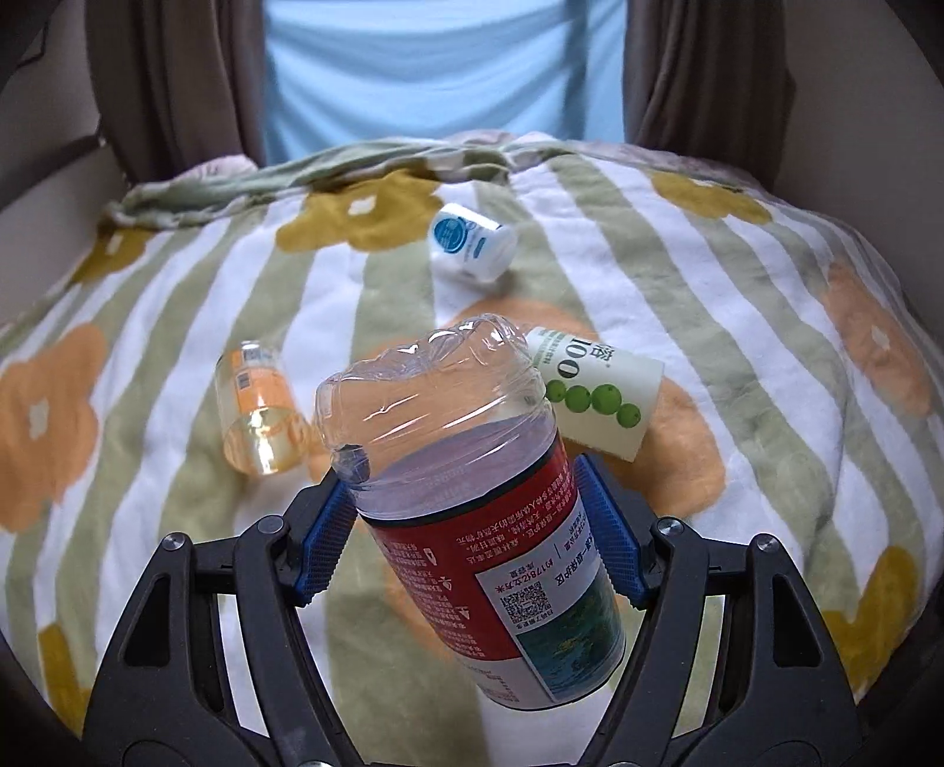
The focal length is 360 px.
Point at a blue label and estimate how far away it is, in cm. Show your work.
Position in the image: (449, 235)
Edges: (439, 245), (465, 219)
Size in pixels = sqrt((465 - 439)^2 + (245 - 219)^2) = 37 px
True size ≈ 3.6 cm
Depth = focal length * true size / size in pixels = 360 * 3.6 / 37 = 35.0 cm
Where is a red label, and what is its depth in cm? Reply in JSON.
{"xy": [472, 502], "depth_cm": 6.8}
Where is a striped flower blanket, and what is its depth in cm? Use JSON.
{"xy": [738, 331], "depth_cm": 29.4}
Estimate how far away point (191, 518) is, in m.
0.176
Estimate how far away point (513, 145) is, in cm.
57.2
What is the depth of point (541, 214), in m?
0.448
